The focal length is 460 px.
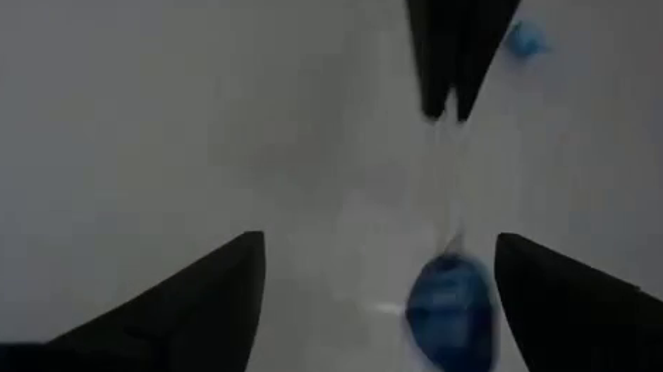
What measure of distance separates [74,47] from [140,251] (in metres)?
0.145

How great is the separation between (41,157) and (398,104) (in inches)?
9.17

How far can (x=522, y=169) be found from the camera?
0.320 metres

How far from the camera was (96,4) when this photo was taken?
31.4cm

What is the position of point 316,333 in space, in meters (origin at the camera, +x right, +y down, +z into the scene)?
(-0.009, 0.090, 0.281)

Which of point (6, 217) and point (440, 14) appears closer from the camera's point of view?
point (440, 14)

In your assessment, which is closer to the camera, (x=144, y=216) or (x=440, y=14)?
(x=440, y=14)

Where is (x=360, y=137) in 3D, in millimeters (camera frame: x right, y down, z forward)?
(20, -33, 313)

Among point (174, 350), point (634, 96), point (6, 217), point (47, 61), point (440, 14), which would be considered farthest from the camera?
point (634, 96)

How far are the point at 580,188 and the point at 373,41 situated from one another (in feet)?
0.603

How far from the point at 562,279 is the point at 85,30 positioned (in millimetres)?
331

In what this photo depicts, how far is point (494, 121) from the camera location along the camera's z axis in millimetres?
327

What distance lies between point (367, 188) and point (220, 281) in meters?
0.232

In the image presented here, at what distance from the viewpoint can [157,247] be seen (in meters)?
0.283

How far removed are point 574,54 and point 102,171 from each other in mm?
351

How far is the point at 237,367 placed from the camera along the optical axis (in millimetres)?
88

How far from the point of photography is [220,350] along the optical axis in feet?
0.257

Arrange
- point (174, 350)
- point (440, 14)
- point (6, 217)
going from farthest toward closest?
point (6, 217)
point (440, 14)
point (174, 350)

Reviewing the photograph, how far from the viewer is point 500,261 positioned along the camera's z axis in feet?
0.346

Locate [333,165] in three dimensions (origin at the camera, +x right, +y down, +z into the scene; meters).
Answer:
(0.002, -0.014, 0.306)

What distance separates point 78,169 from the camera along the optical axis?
287 millimetres

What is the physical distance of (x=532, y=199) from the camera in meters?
0.316

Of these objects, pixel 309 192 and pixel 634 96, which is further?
pixel 634 96
